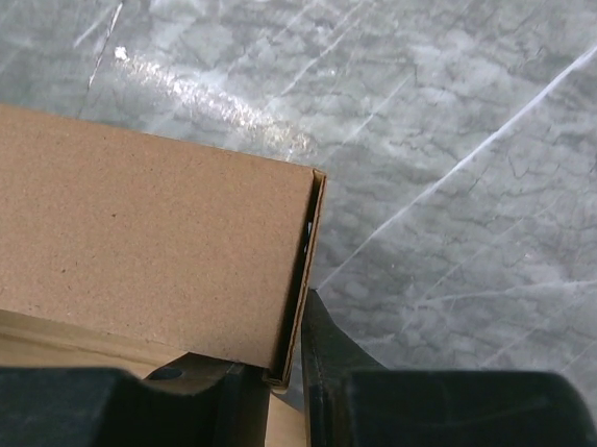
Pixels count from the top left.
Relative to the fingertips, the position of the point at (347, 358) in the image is lower.
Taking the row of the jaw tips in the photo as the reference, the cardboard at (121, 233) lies above it.
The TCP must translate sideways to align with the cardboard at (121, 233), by 1.4 in left.
